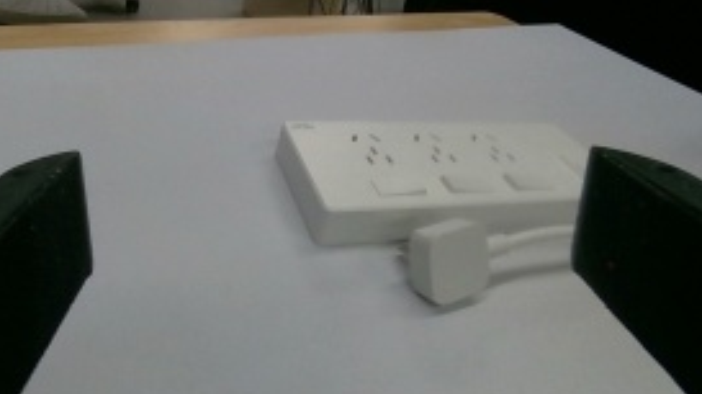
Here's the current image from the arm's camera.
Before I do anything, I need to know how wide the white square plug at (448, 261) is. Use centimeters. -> 4.2 centimeters
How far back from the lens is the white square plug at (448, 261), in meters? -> 0.263 meters
